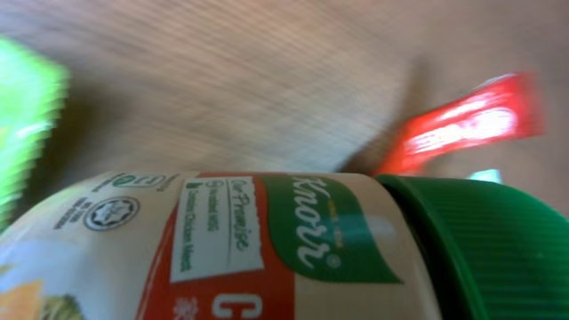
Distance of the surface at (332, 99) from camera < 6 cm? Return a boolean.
false
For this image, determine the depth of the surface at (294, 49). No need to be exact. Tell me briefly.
Depth: 12 cm.
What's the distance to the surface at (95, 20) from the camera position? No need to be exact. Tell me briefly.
The depth is 9 cm.
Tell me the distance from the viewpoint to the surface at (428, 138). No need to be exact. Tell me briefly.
Looks like 16 cm.
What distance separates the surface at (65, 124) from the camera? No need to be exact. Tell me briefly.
Roughly 10 cm from the viewpoint.
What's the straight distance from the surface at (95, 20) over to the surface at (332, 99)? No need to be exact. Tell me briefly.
About 10 cm.
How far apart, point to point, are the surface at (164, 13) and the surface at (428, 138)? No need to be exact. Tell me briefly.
Around 14 cm, point to point.
